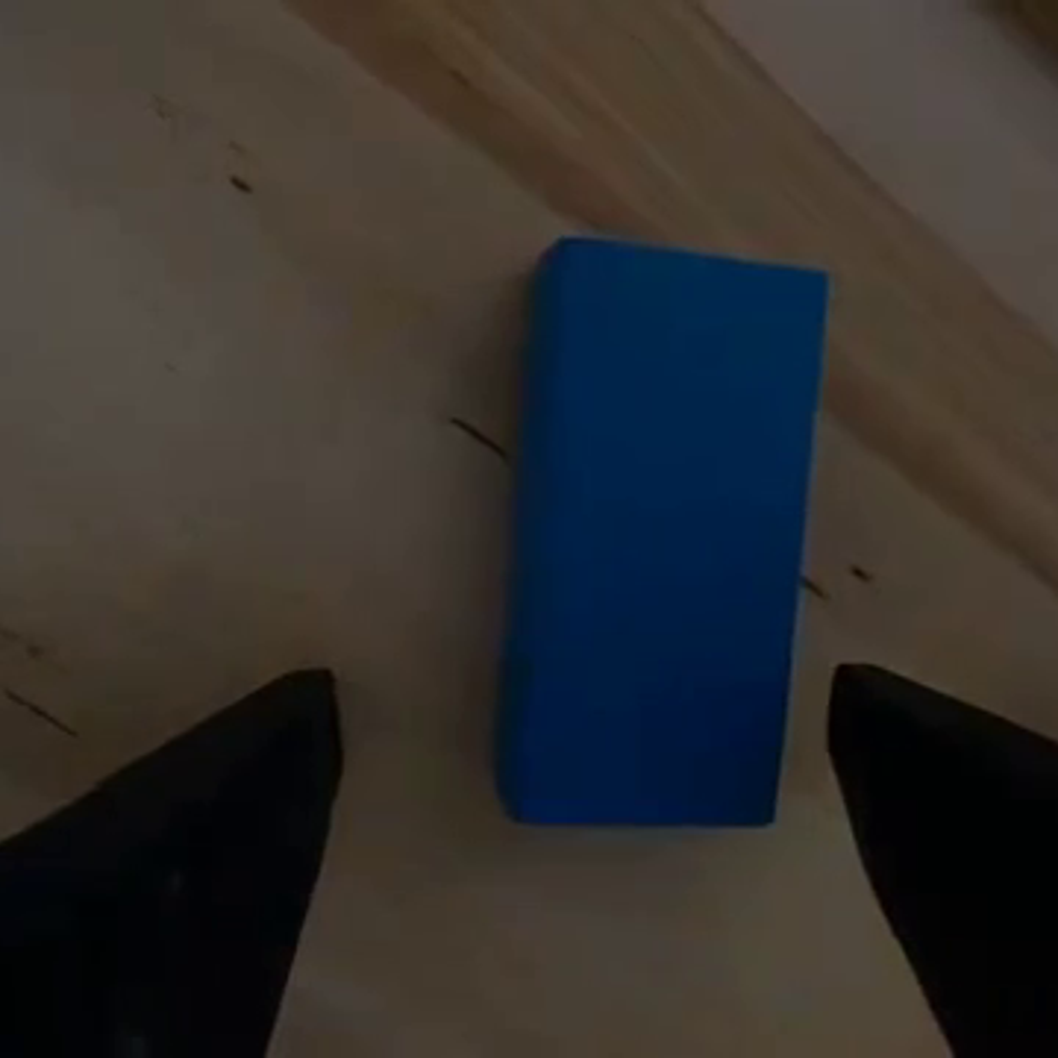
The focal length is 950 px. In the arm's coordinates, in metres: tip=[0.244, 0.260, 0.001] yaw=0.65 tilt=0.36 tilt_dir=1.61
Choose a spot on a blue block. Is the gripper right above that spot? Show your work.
Blue block: pixel (674, 348)
Spot straight below the gripper: (588, 703)
Offset right in the image ≈ 0.003 m
Offset up in the image ≈ 0.038 m
Image right, in the arm's axes = (cos(yaw), sin(yaw)) = (cos(0.65), sin(0.65)) = (0.796, 0.605)
Image up, in the arm's axes = (-sin(yaw), cos(yaw)) = (-0.605, 0.796)
Move = offset right × image right + offset up × image up = 0.003 × (0.796, 0.605) + 0.038 × (-0.605, 0.796) = (-0.021, 0.032) m
Target = tip + move = (0.244, 0.260) + (-0.021, 0.032) = (0.223, 0.292) m
Length of the move = √((-0.021)² + 0.032²) = 0.038 m
Lined up (within 0.02 m)? 0.038 ≥ 0.02, so no
